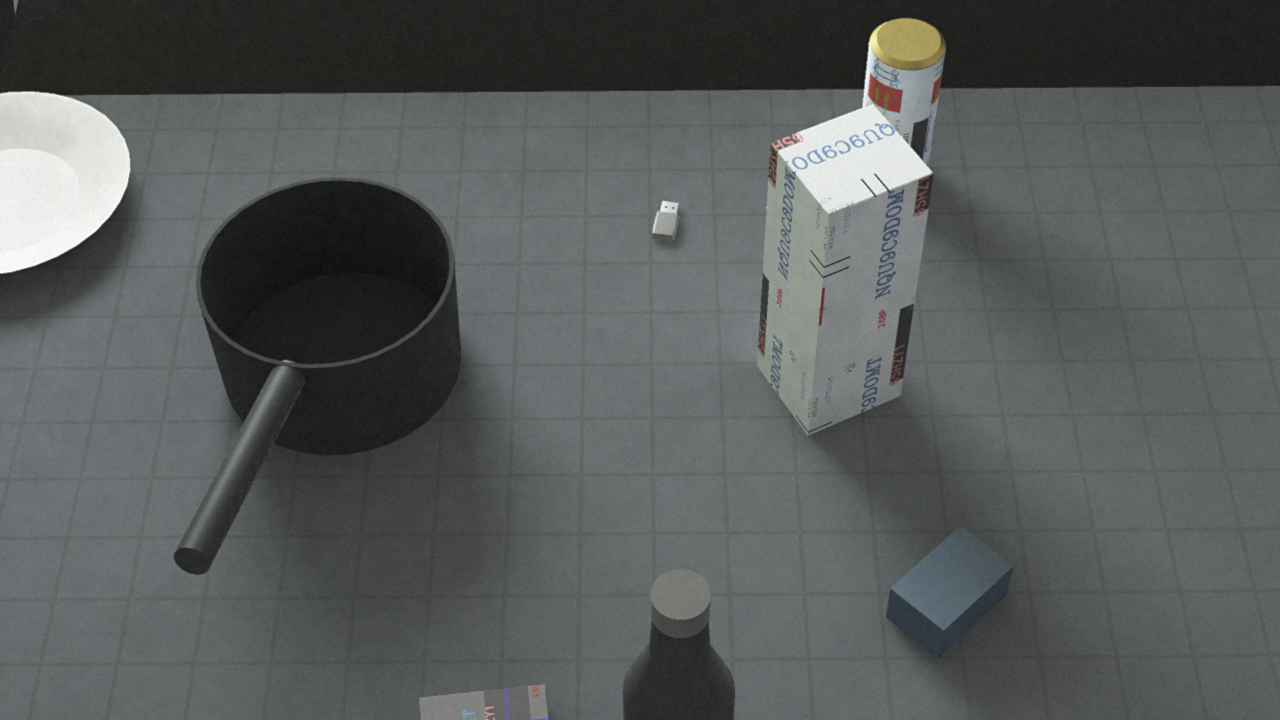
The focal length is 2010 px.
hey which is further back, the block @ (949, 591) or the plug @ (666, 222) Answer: The plug
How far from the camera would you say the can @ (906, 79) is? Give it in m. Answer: ~1.41m
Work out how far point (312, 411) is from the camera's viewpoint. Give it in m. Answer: ~1.31m
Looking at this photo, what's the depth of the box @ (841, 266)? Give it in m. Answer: ~1.24m
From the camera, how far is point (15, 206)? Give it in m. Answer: ~1.49m
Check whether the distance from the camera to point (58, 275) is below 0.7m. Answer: No
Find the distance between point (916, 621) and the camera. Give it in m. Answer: ~1.24m
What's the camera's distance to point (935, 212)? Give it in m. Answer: ~1.49m
